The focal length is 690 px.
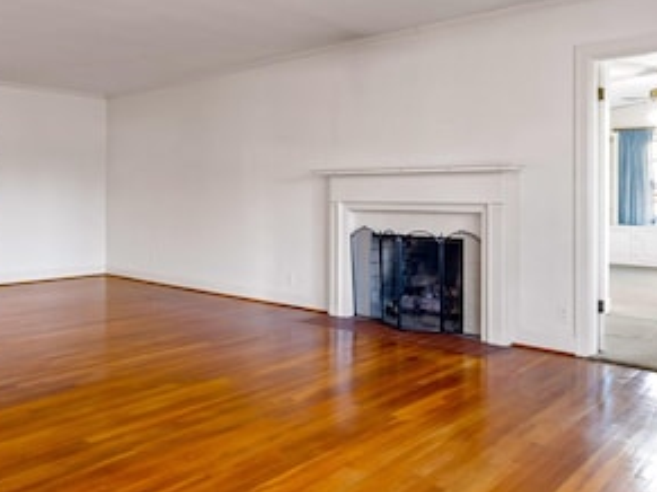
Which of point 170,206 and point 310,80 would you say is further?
point 170,206

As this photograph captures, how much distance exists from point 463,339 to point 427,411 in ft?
6.64

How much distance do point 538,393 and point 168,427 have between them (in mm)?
2159

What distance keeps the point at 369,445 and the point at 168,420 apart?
1.04 m

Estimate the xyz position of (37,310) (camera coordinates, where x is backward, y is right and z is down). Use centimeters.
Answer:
(-664, -292, 65)

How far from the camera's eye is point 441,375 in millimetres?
4497

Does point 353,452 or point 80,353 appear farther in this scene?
point 80,353

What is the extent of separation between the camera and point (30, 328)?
5.73 metres

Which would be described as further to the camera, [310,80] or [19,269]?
[19,269]

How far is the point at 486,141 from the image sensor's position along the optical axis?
18.4 feet

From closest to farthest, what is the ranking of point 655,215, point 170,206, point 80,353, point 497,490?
point 497,490
point 80,353
point 170,206
point 655,215

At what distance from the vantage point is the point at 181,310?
681 centimetres

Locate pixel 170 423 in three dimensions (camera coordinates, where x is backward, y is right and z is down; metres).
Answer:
(-3.42, -0.81, 0.90)

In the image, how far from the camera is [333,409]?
3.72 meters

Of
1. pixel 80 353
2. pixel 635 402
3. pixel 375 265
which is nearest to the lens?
pixel 635 402

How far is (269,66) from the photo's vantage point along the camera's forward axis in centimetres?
725

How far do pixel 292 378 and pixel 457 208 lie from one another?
2.20 metres

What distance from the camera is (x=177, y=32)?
5.92 metres

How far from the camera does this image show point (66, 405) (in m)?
3.64

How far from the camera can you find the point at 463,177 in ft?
18.6

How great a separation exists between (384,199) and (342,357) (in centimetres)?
176

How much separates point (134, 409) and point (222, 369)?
987mm

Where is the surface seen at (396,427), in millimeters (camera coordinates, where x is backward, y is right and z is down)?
(-3447, 325, 903)
